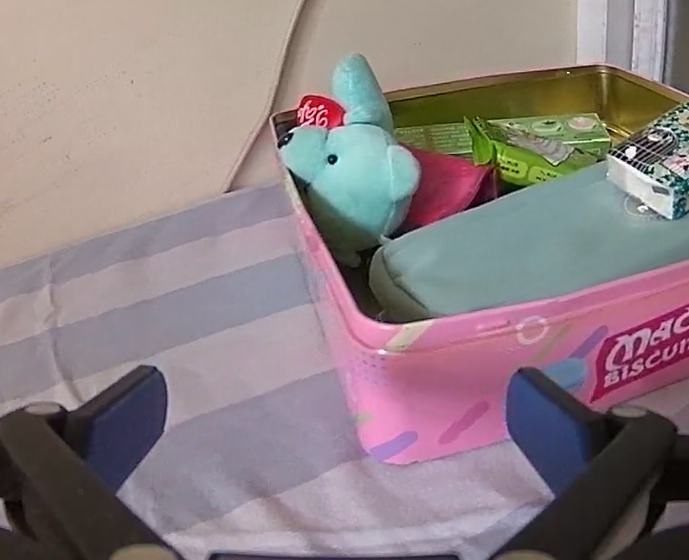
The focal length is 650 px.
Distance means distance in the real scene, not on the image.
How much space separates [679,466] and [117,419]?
3.85 inches

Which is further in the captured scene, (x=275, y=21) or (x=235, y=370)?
(x=275, y=21)

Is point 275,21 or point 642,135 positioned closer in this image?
point 642,135

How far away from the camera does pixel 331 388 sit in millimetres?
305

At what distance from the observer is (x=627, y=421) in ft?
0.325

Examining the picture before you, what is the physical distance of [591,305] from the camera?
0.236m

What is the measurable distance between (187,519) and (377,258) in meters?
0.155

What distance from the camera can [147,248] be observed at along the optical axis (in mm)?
448

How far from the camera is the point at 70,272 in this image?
0.426 metres

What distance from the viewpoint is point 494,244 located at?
1.016 ft

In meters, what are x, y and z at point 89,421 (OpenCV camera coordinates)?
(-0.044, 0.025, 0.104)

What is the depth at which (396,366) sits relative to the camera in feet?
0.761

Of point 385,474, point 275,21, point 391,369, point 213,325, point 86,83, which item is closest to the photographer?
point 391,369

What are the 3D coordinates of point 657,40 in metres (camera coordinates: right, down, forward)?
(0.336, -0.249, 0.598)

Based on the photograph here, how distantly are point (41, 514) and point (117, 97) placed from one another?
42.7cm

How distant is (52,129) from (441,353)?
347 millimetres

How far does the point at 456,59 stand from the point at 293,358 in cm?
37.7

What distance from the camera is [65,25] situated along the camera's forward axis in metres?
0.401

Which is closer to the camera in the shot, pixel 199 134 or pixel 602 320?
pixel 602 320

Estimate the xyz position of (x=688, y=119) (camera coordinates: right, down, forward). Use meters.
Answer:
(0.196, -0.087, 0.322)

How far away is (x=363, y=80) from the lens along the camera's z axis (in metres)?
0.368

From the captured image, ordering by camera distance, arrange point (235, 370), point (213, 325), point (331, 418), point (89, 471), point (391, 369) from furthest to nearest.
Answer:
1. point (213, 325)
2. point (235, 370)
3. point (331, 418)
4. point (391, 369)
5. point (89, 471)

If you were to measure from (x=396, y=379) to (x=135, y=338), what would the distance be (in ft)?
0.590
